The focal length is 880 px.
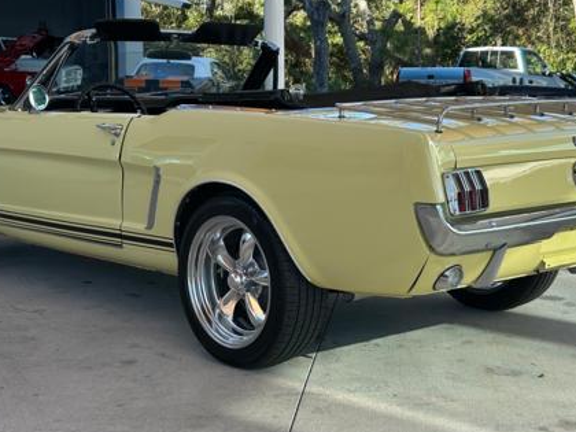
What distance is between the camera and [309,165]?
3423 mm

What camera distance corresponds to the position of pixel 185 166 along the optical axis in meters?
3.96

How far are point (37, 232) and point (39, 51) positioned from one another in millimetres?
17468

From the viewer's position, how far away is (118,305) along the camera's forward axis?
506 cm

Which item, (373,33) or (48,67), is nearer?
(48,67)

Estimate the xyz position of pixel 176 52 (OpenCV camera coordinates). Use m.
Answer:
(-0.67, -0.98, 5.24)

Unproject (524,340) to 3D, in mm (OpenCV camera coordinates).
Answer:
(1190, 628, 4408)

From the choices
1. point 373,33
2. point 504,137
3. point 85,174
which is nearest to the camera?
point 504,137

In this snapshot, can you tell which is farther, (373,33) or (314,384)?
(373,33)

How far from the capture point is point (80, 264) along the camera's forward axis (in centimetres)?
608

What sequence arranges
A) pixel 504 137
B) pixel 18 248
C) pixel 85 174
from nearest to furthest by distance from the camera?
pixel 504 137
pixel 85 174
pixel 18 248

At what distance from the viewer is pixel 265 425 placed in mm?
3395

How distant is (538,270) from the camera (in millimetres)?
3601

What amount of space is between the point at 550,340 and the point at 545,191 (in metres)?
1.26

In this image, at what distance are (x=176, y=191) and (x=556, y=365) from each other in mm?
1930

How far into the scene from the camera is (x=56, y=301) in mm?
5165

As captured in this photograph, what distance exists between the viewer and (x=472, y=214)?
3.18m

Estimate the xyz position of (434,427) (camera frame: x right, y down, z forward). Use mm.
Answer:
(563, 815, 3383)

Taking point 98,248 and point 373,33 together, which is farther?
point 373,33

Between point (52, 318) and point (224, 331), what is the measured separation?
1247 mm

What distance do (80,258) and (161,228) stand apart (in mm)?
2237

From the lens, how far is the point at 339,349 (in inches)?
169

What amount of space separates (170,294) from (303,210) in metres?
2.07
